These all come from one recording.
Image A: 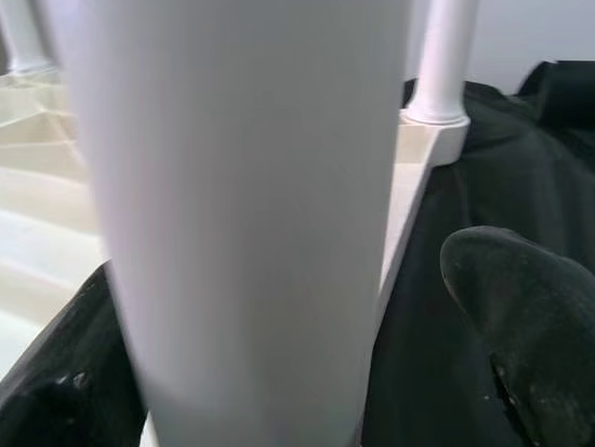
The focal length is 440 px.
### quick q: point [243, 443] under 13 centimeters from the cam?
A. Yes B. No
A

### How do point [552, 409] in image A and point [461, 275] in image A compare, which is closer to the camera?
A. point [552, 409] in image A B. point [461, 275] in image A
A

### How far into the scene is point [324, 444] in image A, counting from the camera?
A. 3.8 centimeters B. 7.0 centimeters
B

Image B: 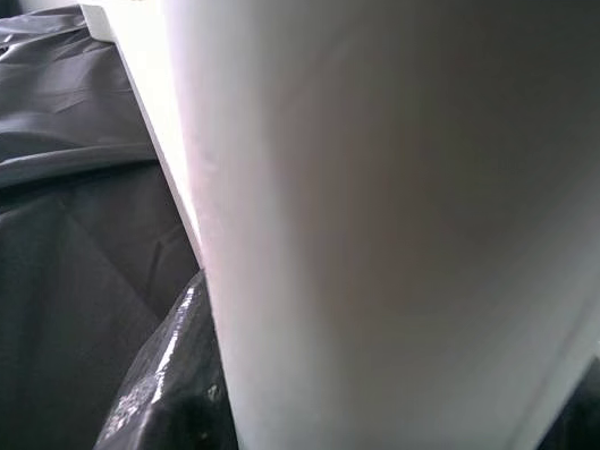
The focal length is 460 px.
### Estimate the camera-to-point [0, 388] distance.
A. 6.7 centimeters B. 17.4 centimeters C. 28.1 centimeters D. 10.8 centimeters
B

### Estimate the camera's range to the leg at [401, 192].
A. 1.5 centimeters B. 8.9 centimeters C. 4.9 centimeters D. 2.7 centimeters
C

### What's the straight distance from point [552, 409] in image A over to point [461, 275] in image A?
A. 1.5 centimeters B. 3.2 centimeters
B

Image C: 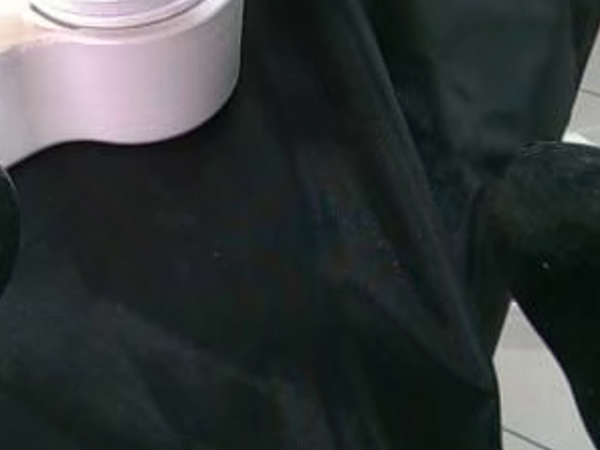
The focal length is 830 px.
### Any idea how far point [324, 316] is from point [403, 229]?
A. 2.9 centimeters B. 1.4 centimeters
A

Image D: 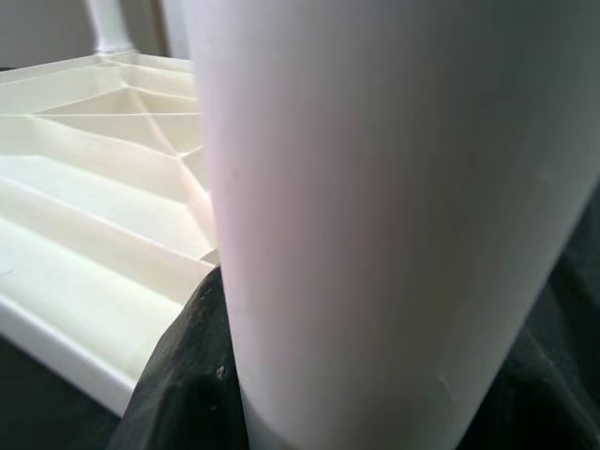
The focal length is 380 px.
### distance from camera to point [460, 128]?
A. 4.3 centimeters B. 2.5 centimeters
A

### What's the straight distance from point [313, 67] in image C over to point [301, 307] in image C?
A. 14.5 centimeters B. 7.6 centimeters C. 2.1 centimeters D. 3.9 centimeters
B

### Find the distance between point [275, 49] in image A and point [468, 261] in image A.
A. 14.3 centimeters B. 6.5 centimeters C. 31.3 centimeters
B

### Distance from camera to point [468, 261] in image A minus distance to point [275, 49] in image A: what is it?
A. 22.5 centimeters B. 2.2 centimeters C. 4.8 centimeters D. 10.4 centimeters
C

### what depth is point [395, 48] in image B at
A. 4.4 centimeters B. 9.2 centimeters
A

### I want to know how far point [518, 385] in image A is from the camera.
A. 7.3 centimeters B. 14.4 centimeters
A

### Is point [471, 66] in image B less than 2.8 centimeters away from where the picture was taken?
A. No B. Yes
A

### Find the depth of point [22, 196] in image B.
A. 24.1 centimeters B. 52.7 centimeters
A

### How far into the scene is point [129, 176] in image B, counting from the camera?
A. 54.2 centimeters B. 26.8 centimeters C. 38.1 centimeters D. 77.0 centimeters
B

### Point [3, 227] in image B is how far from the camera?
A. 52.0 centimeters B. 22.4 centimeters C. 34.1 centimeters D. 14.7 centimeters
B

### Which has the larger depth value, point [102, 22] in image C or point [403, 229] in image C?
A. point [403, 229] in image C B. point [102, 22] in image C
A

